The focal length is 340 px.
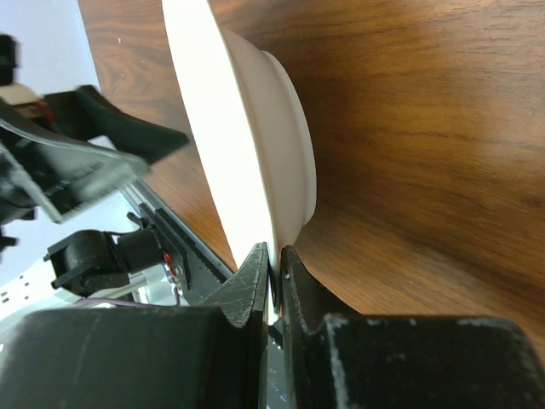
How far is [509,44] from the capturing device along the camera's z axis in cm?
10.2

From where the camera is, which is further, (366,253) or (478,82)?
(366,253)

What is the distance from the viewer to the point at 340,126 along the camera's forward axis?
0.554 feet

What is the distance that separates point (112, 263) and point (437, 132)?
0.466 metres

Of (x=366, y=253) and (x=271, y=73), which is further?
(x=366, y=253)

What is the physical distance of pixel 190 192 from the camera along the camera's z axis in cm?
38.8

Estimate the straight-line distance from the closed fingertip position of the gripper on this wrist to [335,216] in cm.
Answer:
5.7

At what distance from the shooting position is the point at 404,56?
0.426ft

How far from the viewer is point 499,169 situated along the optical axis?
11.5cm

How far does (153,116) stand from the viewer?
1.355 ft

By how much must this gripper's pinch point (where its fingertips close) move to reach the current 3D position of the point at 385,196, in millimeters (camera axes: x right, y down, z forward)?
(52, -24, 10)

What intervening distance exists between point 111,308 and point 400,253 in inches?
5.86

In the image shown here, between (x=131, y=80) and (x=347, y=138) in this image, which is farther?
(x=131, y=80)

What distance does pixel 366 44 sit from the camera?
142 millimetres

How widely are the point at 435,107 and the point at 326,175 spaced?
0.073m

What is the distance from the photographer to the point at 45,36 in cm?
57.3

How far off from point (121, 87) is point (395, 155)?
479mm

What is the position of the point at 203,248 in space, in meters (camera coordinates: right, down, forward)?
(-0.095, 0.048, 0.416)

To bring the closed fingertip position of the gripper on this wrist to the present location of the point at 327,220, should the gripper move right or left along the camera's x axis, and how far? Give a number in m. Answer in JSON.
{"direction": "right", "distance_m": 0.030}

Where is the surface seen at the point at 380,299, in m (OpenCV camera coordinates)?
(0.055, 0.049, 0.184)

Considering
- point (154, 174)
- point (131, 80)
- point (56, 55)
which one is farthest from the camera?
point (56, 55)

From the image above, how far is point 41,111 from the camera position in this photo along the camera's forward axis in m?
0.291

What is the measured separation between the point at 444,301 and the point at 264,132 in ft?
0.359

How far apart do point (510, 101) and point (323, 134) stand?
0.090 m

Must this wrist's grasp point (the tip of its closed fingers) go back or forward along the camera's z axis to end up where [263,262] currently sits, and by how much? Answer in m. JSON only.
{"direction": "back", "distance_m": 0.027}

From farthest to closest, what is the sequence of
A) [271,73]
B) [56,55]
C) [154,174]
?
[56,55] > [154,174] > [271,73]

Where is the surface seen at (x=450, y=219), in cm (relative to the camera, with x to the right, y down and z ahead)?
(7.0, 0.4, 13.6)
